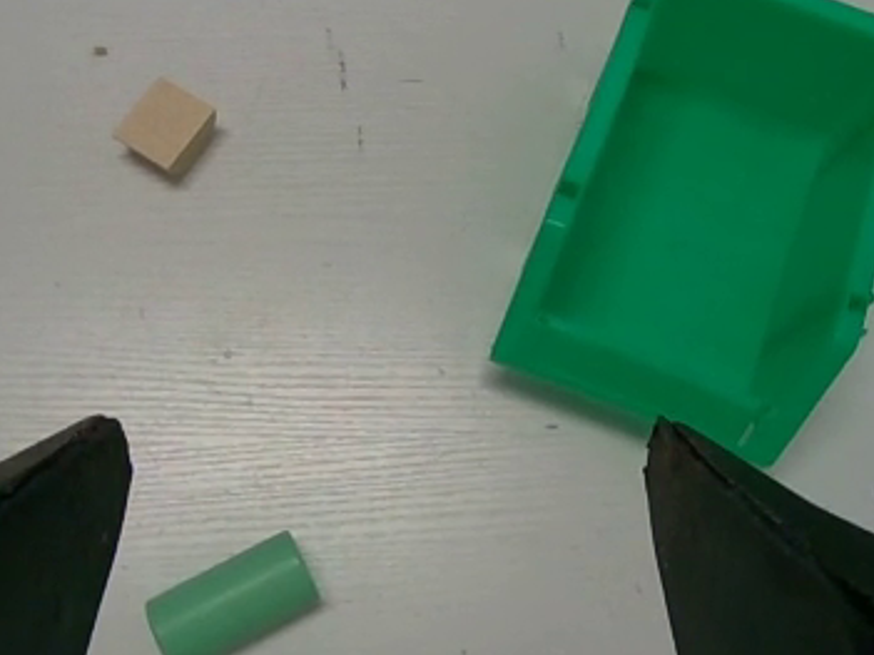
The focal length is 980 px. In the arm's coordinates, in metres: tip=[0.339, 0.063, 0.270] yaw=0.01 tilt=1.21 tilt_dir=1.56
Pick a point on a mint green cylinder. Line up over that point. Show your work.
Mint green cylinder: pixel (252, 593)
Going straight down, the gripper lands at: (381, 580)
Error right in the picture ≈ -0.047 m
Error up in the picture ≈ -0.008 m
Picture right, in the arm's axes = (cos(yaw), sin(yaw)) = (cos(0.01), sin(0.01)) = (1.000, 0.010)
Picture up, in the arm's axes = (-sin(yaw), cos(yaw)) = (-0.010, 1.000)
Move = error right × picture right + error up × picture up = -0.047 × (1.000, 0.010) + (-0.008) × (-0.010, 1.000) = (-0.047, -0.008) m
Target = tip + move = (0.339, 0.063) + (-0.047, -0.008) = (0.292, 0.055) m
Distance to move = √((-0.047)² + (-0.008)²) = 0.048 m
Lined up before moving (within 0.02 m)? 0.048 ≥ 0.02, so no
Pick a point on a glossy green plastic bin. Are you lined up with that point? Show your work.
Glossy green plastic bin: pixel (693, 290)
Going straight down, the gripper lands at: (381, 580)
Error right in the picture ≈ 0.136 m
Error up in the picture ≈ 0.126 m
Picture right, in the arm's axes = (cos(yaw), sin(yaw)) = (cos(0.01), sin(0.01)) = (1.000, 0.010)
Picture up, in the arm's axes = (-sin(yaw), cos(yaw)) = (-0.010, 1.000)
Move = error right × picture right + error up × picture up = 0.136 × (1.000, 0.010) + 0.126 × (-0.010, 1.000) = (0.135, 0.127) m
Target = tip + move = (0.339, 0.063) + (0.135, 0.127) = (0.474, 0.190) m
Distance to move = √(0.135² + 0.127²) = 0.185 m
Lined up (within 0.02 m)? 0.185 ≥ 0.02, so no
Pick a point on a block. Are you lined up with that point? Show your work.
Block: pixel (168, 128)
Going straight down, the gripper lands at: (381, 580)
Error right in the picture ≈ -0.095 m
Error up in the picture ≈ 0.187 m
Picture right, in the arm's axes = (cos(yaw), sin(yaw)) = (cos(0.01), sin(0.01)) = (1.000, 0.010)
Picture up, in the arm's axes = (-sin(yaw), cos(yaw)) = (-0.010, 1.000)
Move = error right × picture right + error up × picture up = -0.095 × (1.000, 0.010) + 0.187 × (-0.010, 1.000) = (-0.097, 0.186) m
Target = tip + move = (0.339, 0.063) + (-0.097, 0.186) = (0.242, 0.249) m
Distance to move = √((-0.097)² + 0.186²) = 0.210 m
Lined up (within 0.02 m)? 0.210 ≥ 0.02, so no
